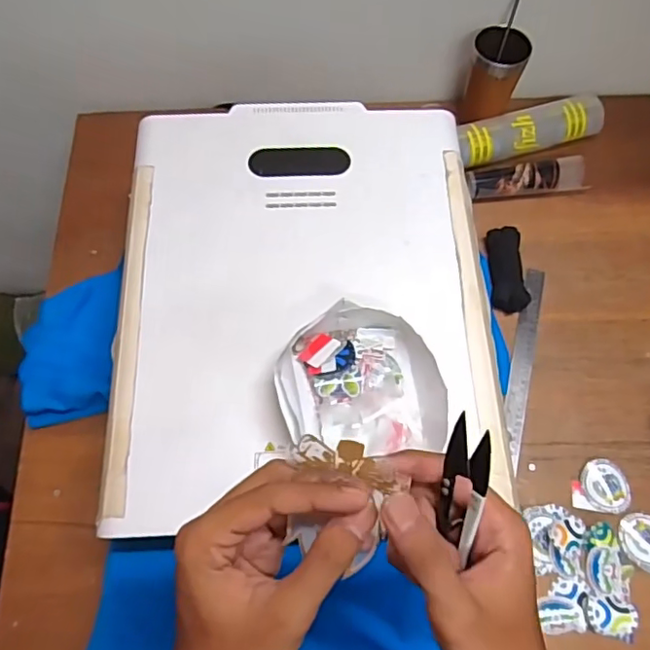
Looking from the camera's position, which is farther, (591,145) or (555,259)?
(591,145)

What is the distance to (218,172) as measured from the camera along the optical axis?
0.69 m

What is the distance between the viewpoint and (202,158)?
69.8cm

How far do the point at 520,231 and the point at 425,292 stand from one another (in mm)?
328

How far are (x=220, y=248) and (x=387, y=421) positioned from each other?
0.891 ft

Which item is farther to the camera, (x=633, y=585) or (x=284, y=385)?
(x=633, y=585)

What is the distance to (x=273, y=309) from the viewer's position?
62.8 cm

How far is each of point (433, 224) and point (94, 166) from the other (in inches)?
21.62

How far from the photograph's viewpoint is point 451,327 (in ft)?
2.03

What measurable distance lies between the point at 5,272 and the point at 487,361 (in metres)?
1.96

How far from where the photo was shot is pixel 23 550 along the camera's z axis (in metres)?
0.68

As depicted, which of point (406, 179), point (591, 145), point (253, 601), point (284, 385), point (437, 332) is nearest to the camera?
point (253, 601)

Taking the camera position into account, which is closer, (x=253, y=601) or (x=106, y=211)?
(x=253, y=601)

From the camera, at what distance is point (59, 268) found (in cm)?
82.1

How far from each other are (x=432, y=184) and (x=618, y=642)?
22.35 inches

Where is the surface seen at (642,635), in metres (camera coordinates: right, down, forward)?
(0.362, 0.354, 0.652)

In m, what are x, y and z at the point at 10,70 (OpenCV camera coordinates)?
(-1.001, -0.809, 1.823)

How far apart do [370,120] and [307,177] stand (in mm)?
118

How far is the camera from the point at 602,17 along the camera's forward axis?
0.98 m

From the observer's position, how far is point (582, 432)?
74.2 centimetres

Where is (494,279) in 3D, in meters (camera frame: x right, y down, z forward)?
(0.241, -0.064, 0.814)

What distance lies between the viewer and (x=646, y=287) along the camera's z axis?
2.812 feet

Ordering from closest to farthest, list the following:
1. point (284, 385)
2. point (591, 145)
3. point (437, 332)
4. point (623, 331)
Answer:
point (284, 385) < point (437, 332) < point (623, 331) < point (591, 145)
